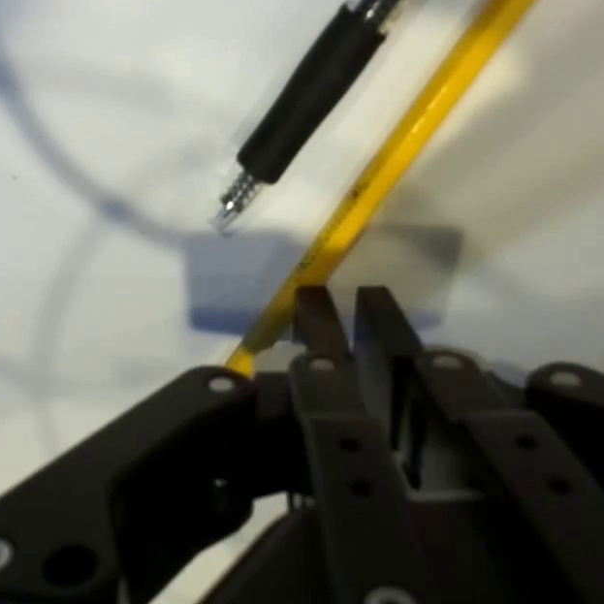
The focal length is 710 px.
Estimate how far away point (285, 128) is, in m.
0.150
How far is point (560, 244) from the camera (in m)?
0.172
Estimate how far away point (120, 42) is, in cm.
15.0
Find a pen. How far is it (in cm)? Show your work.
Pixel: (335, 59)
Endpoints: (312, 46), (356, 78)
Size in pixels = √((356 − 312)² + (78 − 46)²) = 54 px
Physical size ≈ 1.1 cm
Distance = focal length × physical size / size in pixels = 710 × 1.1 / 54 = 14.5 cm
